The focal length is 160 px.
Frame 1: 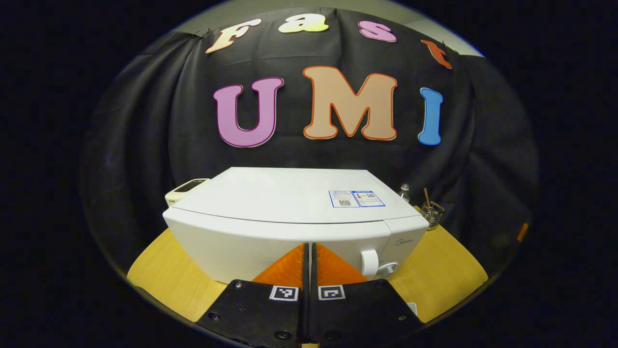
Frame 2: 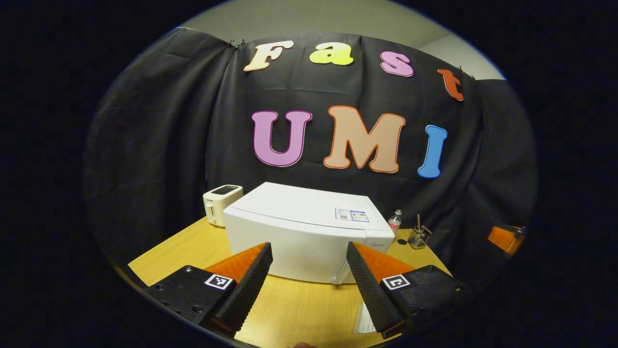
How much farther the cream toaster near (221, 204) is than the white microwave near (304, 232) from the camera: 26.4 centimeters.
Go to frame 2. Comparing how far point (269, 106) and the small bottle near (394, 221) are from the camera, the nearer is the small bottle near (394, 221).
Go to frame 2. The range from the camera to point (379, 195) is 63.7 centimeters.
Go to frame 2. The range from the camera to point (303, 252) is 30.3 centimeters.
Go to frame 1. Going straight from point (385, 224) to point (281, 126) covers 45.8 centimeters.
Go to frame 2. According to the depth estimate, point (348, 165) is 63.0 centimeters from the camera.
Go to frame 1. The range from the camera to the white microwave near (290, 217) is 17.5 centimeters.
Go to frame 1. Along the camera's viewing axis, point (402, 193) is 43.8 centimeters out.
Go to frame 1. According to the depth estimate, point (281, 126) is 49.2 centimeters from the camera.
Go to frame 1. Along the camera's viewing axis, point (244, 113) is 48.6 centimeters out.
